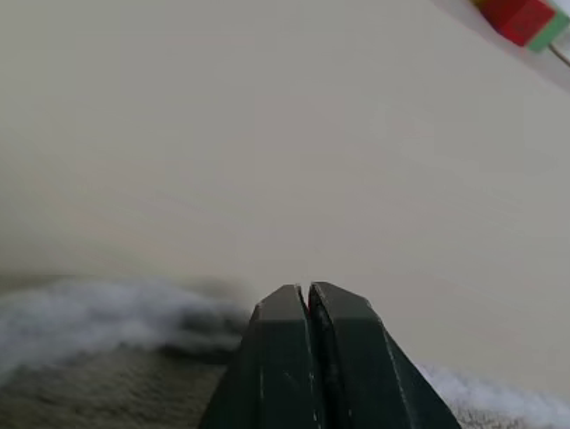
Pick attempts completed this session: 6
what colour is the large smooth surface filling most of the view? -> It's a pale greyish beige.
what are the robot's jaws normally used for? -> Grasping and holding objects.
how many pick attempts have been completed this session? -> 6 pick attempts have been completed this session.
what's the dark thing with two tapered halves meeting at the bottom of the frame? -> It's the gripper, with its two fingers closed together.
Please determine how far apart the spot at (45, 316) and the spot at (338, 362) are. -> approx 1.7 inches
